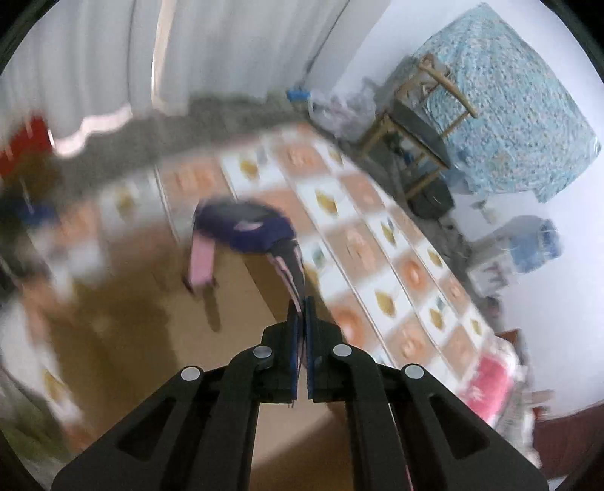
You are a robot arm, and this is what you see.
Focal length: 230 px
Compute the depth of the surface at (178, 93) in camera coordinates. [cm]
91

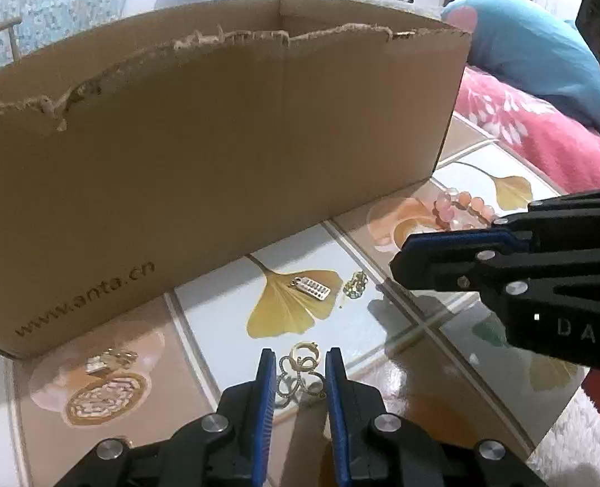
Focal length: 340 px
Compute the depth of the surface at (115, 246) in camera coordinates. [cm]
12

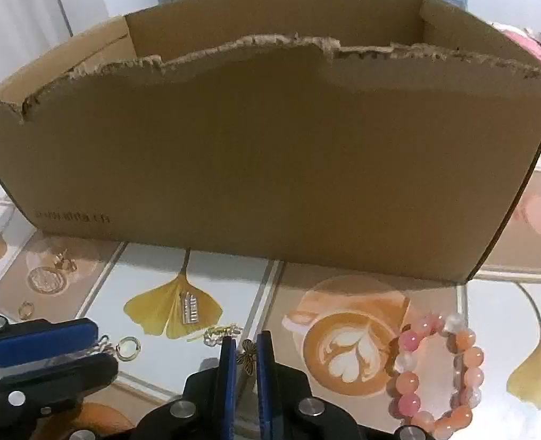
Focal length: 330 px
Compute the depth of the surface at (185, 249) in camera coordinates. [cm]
18

